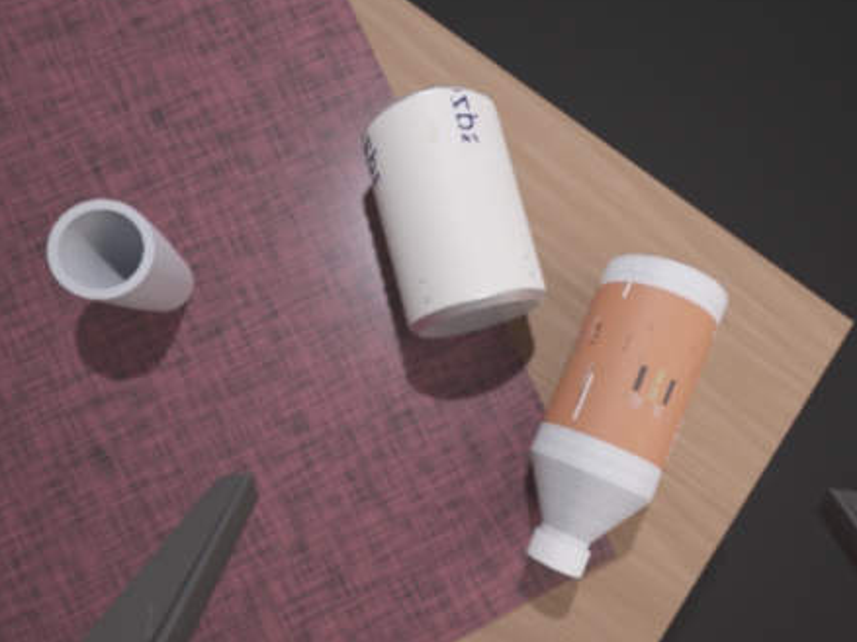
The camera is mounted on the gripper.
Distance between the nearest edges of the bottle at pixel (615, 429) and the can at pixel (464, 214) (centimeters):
3cm
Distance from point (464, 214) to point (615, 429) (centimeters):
12cm
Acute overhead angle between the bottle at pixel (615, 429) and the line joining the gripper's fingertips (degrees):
68 deg
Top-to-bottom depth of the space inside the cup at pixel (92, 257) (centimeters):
6cm
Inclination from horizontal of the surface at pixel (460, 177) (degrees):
5 deg
